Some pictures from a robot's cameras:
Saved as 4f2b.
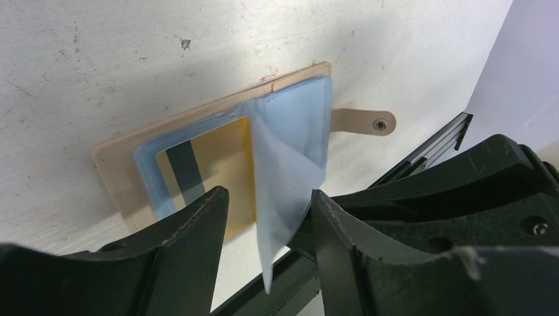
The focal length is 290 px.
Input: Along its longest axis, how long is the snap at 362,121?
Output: It's about 0.052 m long.
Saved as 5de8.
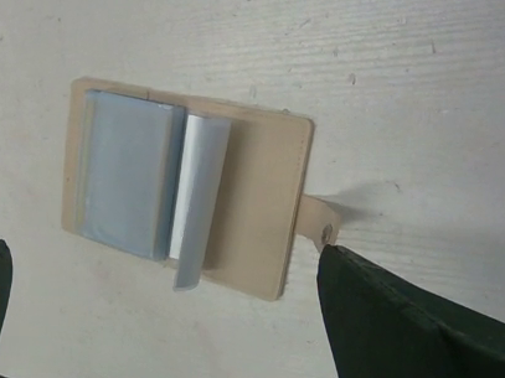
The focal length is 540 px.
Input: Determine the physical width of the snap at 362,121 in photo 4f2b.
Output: It measures about 0.019 m.
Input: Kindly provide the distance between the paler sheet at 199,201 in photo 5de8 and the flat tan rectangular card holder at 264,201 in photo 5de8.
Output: Approximately 0.038 m.
